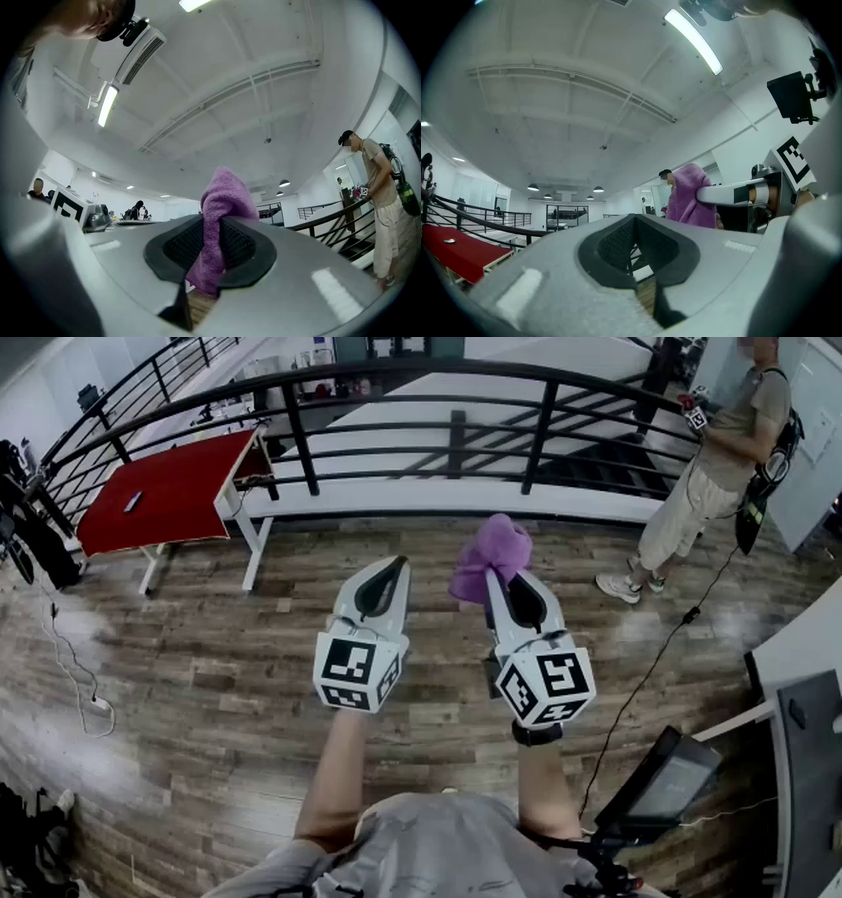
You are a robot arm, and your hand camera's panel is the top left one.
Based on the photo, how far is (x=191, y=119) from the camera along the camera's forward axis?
6.924ft

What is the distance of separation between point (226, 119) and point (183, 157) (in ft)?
7.764

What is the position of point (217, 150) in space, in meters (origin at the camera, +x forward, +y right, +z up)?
(3.722, 0.155, 0.557)

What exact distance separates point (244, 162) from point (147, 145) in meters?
3.996

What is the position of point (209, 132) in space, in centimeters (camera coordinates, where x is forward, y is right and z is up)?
(285.9, -11.3, 96.4)

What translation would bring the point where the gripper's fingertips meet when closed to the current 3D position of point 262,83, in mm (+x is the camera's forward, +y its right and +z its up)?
(1302, 907, 1563)

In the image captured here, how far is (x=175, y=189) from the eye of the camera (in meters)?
4.070

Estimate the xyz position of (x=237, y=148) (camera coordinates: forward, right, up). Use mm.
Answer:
(3640, 922, 627)

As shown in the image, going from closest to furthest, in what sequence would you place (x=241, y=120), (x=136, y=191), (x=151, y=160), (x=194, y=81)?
(x=194, y=81), (x=241, y=120), (x=151, y=160), (x=136, y=191)

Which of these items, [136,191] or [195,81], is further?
[136,191]

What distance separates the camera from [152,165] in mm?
3359

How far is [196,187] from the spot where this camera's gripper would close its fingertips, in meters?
5.238

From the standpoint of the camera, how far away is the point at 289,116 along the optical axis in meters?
2.099

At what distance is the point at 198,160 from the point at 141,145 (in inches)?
93.47

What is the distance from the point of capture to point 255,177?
19.258 feet

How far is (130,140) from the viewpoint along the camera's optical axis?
2.521 meters

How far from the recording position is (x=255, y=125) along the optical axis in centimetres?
246.1

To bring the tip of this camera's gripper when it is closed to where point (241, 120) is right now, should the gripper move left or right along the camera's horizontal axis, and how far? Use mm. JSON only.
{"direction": "right", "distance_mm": 787}

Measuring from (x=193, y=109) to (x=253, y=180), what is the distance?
5.788 m

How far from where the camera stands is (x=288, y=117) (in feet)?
7.672

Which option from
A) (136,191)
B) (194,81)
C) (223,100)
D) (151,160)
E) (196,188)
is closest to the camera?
(194,81)

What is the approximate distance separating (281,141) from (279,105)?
1.702 m

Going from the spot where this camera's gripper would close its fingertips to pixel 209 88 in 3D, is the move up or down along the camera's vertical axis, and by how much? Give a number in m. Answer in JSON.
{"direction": "up", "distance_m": 1.450}

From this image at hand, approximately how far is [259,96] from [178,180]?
13.805ft

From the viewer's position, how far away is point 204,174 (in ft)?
18.529

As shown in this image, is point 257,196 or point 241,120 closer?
point 241,120

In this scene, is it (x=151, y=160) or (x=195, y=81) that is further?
(x=151, y=160)
